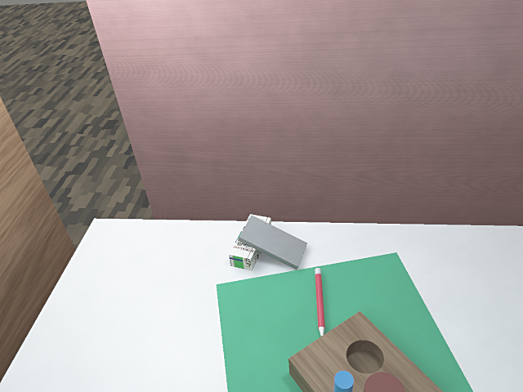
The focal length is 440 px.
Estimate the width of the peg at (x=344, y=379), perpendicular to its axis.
0.7 inches

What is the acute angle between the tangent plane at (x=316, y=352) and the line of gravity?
90°

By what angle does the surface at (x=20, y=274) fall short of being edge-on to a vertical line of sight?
0°

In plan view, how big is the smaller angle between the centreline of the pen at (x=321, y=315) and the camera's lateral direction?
87°

